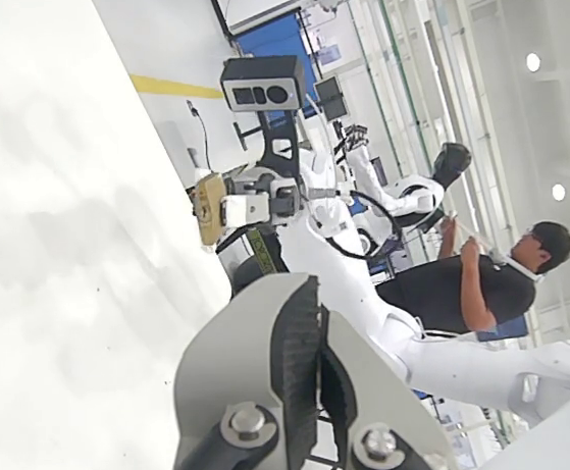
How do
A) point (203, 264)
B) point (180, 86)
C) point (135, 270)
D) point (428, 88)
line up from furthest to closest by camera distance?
1. point (428, 88)
2. point (180, 86)
3. point (203, 264)
4. point (135, 270)

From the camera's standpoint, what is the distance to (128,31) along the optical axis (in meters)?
3.13

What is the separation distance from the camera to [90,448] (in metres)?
0.37

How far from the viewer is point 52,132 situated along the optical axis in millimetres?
520

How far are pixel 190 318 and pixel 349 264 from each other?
225 millimetres

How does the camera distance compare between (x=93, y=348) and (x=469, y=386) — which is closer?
(x=93, y=348)

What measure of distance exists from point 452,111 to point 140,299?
5879 millimetres

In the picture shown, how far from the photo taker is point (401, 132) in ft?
20.14

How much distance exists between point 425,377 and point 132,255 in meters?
0.43

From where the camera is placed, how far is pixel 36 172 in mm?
466

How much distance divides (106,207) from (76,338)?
18.9 cm

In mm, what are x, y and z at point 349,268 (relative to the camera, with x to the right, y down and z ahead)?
(82, 43, 626)

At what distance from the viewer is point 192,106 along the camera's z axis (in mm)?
3820

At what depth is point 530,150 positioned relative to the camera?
5535mm

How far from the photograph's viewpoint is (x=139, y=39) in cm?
325.0

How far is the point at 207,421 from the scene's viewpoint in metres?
0.09

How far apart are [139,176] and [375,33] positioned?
596.5 centimetres

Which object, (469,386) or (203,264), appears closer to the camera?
(469,386)

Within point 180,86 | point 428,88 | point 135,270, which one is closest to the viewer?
point 135,270

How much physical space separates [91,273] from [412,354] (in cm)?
45.2

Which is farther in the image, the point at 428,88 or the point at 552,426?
the point at 428,88

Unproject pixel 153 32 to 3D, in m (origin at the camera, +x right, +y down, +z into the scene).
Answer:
(-0.878, -1.351, 3.587)

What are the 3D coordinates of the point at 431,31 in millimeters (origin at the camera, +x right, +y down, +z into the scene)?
(1670, -2303, 5784)
